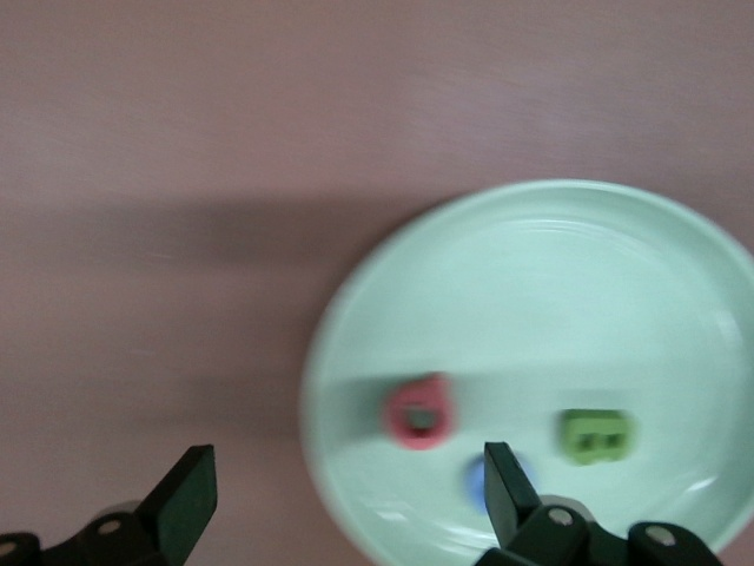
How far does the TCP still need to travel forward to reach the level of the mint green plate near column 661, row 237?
Still 0.9 in.

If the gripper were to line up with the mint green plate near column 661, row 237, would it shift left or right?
From what I can see, right.

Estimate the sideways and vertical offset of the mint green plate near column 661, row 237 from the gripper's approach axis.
Move the gripper 4.8 in right and 3.0 in up.

